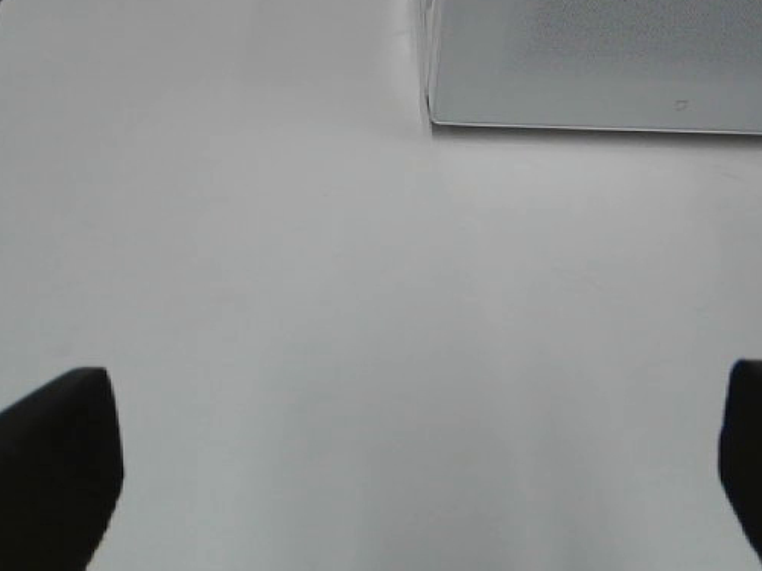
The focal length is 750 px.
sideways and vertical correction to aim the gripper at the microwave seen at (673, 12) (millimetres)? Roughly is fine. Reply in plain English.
Correction is 149 mm right and 31 mm up.
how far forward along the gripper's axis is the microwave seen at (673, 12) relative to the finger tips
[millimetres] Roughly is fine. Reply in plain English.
That'd be 352 mm.
